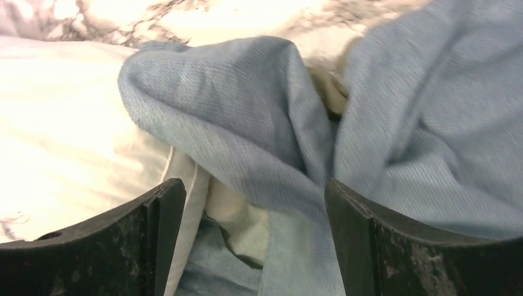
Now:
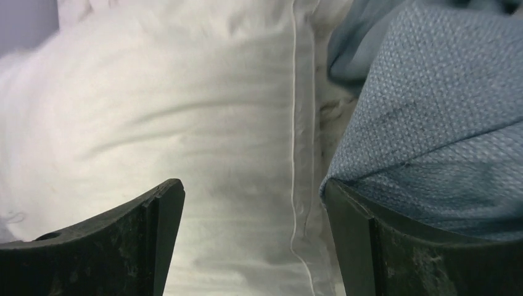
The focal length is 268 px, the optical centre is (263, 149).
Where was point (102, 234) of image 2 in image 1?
on the gripper
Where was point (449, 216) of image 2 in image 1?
out of view
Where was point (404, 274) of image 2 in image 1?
on the gripper
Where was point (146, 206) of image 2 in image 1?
on the gripper
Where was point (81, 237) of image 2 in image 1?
on the gripper
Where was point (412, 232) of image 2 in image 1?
on the gripper
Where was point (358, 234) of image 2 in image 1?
on the gripper
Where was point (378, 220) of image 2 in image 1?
on the gripper
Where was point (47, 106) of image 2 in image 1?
out of view
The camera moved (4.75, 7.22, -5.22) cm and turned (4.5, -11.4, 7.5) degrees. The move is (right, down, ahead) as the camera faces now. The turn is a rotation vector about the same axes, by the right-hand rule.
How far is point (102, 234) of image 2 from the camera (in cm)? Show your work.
Same point in image 1: it moves with the camera, so can't triangulate
Depth ≈ 7.5 cm
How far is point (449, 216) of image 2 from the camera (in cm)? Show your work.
Same point in image 1: out of view, so can't triangulate
Depth ≈ 12.4 cm
